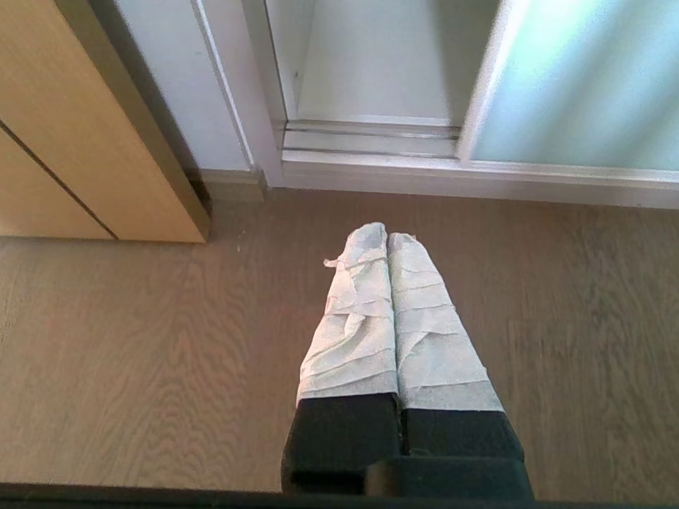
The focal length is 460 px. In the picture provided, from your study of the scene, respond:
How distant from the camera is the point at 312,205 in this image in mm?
852

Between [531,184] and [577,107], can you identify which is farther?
[531,184]

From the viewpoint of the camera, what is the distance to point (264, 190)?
0.853 m

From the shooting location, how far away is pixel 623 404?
68.8 centimetres

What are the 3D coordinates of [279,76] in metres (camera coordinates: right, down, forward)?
(-0.097, -0.292, 0.759)

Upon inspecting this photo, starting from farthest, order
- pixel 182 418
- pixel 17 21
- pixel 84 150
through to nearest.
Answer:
pixel 182 418 > pixel 84 150 > pixel 17 21

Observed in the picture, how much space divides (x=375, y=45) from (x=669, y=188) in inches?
23.49

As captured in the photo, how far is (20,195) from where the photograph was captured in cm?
67.3

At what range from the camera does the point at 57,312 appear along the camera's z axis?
2.537ft

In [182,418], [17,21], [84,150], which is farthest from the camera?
[182,418]

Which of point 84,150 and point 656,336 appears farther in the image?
point 656,336

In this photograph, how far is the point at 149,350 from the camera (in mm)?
739

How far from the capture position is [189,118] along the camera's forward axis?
26.47 inches

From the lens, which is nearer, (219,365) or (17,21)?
(17,21)

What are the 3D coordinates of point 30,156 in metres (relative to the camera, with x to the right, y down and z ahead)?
(-0.390, -0.124, 0.580)

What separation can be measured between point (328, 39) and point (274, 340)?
60.8cm

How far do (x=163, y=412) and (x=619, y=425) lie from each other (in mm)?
682

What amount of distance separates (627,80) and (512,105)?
14.4 cm

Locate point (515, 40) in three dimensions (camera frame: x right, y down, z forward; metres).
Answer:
(0.216, -0.263, 0.567)

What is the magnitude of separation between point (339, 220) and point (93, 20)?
49.1 cm

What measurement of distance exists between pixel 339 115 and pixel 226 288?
14.59 inches

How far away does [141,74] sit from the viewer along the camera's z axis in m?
0.597

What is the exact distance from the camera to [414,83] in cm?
87.6
